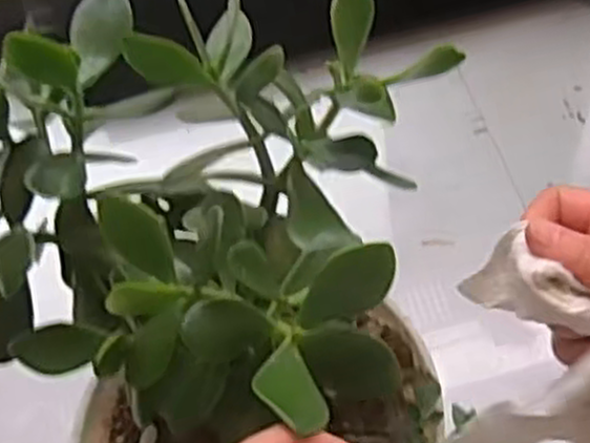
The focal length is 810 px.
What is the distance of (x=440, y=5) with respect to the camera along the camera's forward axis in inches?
39.00

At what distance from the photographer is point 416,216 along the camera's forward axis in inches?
32.79

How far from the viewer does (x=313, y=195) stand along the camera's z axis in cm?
45.2

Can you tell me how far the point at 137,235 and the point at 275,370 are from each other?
8.3 centimetres

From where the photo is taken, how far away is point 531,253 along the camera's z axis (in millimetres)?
349

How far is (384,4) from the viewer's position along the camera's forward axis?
99.3cm

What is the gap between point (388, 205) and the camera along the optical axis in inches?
32.70

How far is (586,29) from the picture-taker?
98.4 cm

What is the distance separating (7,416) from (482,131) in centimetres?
53.7

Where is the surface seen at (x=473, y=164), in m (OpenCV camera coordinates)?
(0.195, -0.062, 0.869)

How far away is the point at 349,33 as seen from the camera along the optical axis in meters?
0.45

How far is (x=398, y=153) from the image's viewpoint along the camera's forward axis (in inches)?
34.16

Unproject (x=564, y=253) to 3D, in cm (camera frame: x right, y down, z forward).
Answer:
(11.5, 1.4, 34.0)

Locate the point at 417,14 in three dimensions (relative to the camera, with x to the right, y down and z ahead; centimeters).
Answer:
(15.3, -26.1, 99.6)

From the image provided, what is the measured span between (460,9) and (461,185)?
0.879 ft
